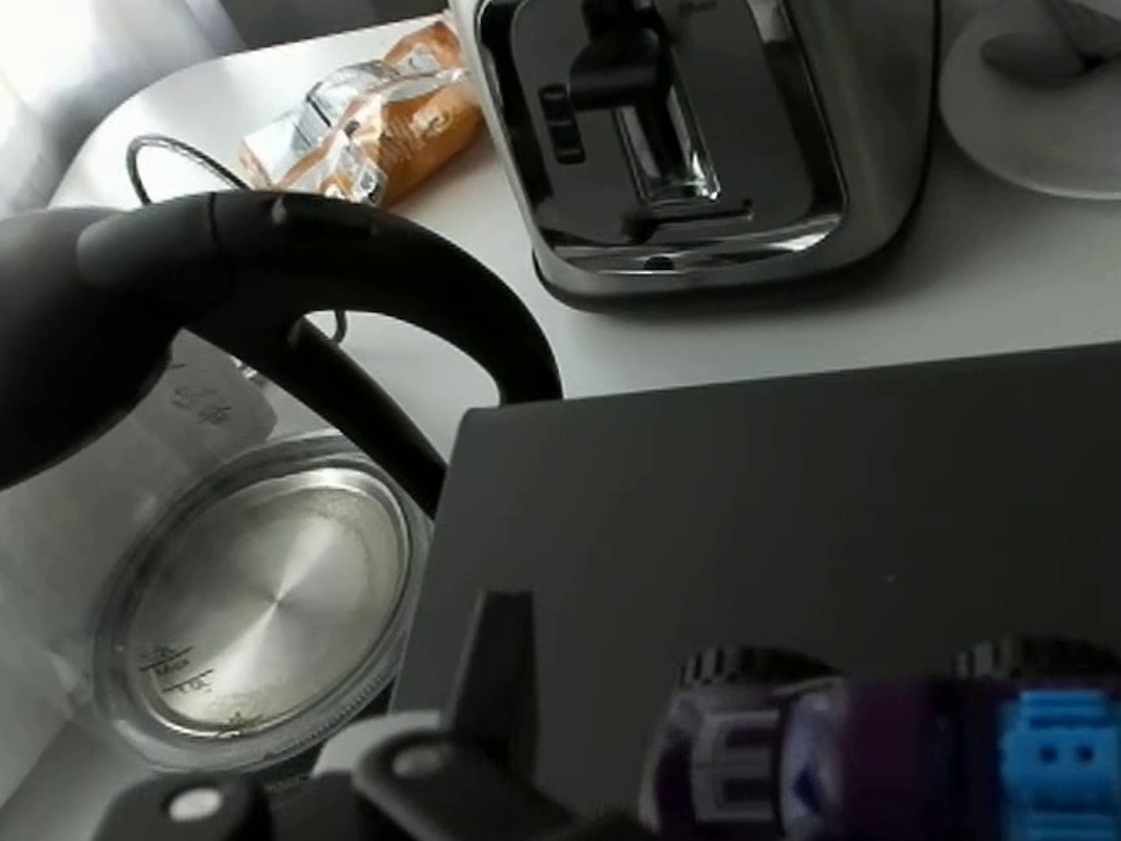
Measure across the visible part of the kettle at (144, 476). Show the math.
Physical span ≈ 17.0 cm
Edge pixels: (38, 660), (308, 196)
Span in pixels = √((308 - 38)² + (660 - 196)²) = 537 px
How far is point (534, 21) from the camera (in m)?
0.446
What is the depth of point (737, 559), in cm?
22.3
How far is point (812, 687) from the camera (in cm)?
15.4
